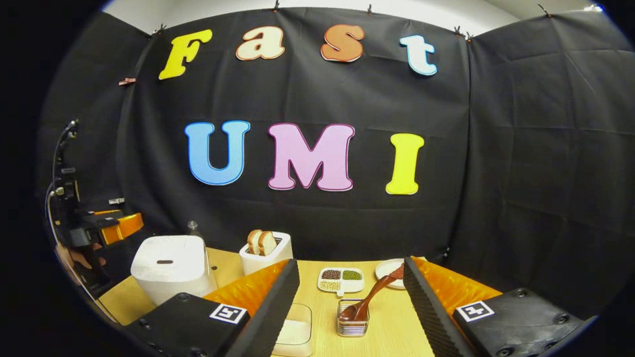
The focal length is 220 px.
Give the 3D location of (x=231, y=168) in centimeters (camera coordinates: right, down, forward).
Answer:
(-38.2, -4.6, 89.6)

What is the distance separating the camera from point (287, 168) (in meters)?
0.901

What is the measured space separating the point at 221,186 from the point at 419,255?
1.030 meters

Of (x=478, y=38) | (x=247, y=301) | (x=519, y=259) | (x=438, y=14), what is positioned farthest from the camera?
(x=438, y=14)

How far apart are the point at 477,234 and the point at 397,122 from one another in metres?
0.724

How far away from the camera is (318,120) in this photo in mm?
868

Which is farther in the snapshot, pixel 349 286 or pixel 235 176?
pixel 235 176

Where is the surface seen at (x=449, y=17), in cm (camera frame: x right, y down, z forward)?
(79.8, -118.5, 78.9)

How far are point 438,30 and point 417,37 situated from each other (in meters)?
0.198

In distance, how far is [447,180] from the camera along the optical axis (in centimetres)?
88.5

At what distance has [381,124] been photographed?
86.1 cm

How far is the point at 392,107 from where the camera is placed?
850 millimetres

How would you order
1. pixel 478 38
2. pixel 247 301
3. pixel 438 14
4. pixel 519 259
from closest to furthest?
pixel 247 301
pixel 519 259
pixel 478 38
pixel 438 14

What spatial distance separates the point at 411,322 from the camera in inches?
16.69

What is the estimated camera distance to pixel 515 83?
1.779 ft

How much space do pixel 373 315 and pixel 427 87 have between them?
107.5 centimetres

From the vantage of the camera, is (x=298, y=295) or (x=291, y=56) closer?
(x=298, y=295)

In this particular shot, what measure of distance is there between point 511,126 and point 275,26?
124.0 centimetres

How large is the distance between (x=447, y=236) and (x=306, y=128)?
36.38 inches

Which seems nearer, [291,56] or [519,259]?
[519,259]

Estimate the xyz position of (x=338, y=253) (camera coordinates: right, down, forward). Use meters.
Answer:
(0.087, 0.398, 0.941)

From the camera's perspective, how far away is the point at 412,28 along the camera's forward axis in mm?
786

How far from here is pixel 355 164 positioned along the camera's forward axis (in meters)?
0.886
